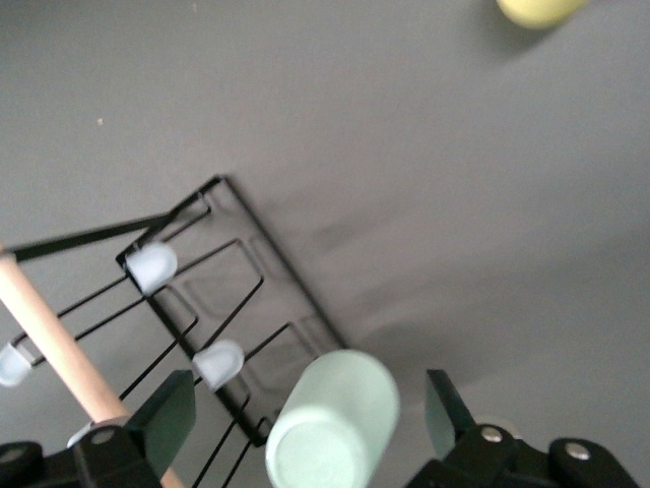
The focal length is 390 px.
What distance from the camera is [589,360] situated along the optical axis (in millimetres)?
338

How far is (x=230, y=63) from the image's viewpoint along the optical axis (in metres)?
0.329

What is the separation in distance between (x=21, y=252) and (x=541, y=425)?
0.417 metres

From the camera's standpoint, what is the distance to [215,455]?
385 mm

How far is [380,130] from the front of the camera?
1.064ft

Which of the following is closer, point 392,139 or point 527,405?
point 392,139

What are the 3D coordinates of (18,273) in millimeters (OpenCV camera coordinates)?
(-154, 14, 194)

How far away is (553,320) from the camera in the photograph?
1.101 feet

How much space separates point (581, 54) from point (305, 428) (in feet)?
1.081

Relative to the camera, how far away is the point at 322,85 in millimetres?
323

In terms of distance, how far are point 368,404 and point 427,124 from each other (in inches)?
8.61

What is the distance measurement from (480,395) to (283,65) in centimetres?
33.7

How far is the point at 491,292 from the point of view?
1.107 feet

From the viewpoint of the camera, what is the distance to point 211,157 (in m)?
0.345

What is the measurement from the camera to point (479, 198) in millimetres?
325

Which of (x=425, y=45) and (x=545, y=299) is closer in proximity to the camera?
(x=425, y=45)

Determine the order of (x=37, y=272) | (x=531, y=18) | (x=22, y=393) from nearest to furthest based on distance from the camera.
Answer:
(x=531, y=18)
(x=37, y=272)
(x=22, y=393)

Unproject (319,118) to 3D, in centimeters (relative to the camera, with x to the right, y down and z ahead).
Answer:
(-0.7, -10.6, 32.8)

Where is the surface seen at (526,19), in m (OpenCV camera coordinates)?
(0.149, -0.169, 0.291)

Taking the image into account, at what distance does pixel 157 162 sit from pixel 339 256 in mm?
184

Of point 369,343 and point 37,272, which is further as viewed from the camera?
point 37,272

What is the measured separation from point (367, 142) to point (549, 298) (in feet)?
0.669

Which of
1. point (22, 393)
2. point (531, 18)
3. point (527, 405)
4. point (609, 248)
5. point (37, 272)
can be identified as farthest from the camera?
point (22, 393)
